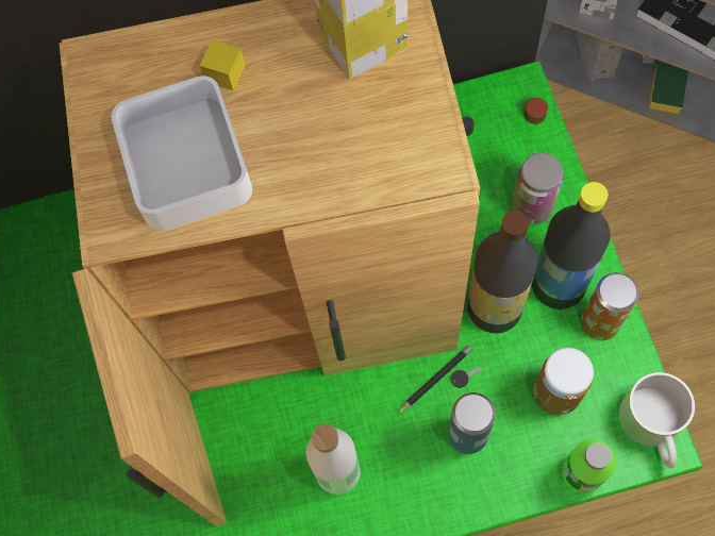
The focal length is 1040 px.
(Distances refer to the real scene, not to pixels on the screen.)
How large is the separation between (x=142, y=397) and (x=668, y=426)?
72.3cm

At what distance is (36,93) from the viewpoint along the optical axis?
1371 mm

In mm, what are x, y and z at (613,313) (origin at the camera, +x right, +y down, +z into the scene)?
(323, 57, 1329)

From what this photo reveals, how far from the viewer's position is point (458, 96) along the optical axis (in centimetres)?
158.9

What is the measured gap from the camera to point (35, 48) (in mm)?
1285

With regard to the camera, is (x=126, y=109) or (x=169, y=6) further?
(x=169, y=6)

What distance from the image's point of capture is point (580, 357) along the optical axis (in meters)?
1.316

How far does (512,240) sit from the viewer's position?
1.200 m

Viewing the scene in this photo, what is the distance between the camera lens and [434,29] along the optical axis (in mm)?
1053

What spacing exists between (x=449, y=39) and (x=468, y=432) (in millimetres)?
597

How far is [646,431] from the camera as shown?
1329 mm

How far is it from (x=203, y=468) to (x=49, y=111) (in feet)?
1.738

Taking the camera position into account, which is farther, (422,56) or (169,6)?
(169,6)

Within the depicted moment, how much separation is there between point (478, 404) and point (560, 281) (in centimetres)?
20.6

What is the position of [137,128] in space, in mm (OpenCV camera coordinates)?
(-217, -138, 1026)

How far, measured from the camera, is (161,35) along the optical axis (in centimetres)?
106.7

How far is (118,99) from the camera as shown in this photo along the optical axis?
3.420 feet

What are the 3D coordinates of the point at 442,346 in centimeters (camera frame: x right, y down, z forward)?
(11.4, 10.6, 141.4)

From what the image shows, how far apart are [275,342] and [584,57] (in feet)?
4.891

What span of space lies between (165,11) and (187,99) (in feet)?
1.041
